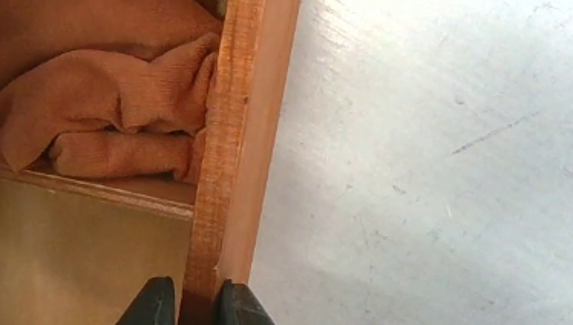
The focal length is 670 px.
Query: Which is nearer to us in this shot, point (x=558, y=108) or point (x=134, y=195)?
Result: point (x=134, y=195)
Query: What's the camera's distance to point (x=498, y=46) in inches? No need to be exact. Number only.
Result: 6
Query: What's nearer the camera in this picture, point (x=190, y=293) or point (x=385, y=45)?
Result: point (x=190, y=293)
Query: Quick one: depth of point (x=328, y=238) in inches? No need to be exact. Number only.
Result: 7
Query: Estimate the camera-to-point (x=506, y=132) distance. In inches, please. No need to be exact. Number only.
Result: 6
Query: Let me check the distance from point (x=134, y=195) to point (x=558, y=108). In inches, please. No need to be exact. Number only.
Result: 4
